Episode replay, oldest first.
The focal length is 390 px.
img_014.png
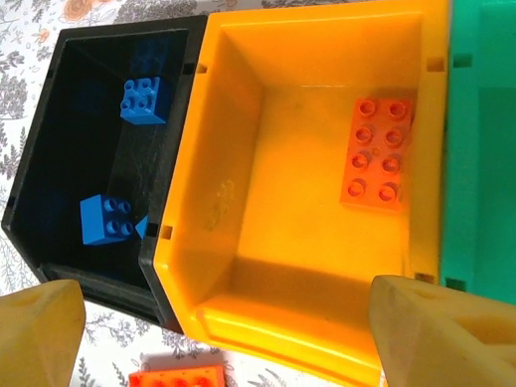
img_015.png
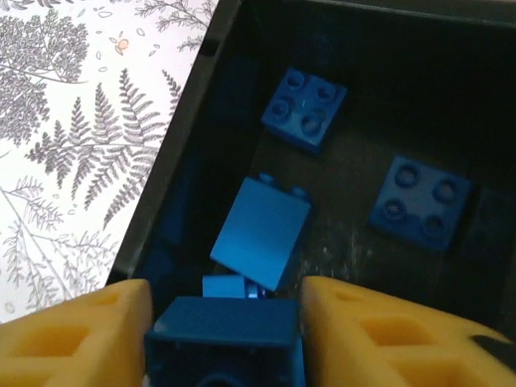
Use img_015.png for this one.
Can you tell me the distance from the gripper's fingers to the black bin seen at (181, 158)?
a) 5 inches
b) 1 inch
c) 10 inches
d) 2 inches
d) 2 inches
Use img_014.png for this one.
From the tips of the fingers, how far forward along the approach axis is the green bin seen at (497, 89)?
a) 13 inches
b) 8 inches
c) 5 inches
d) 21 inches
c) 5 inches
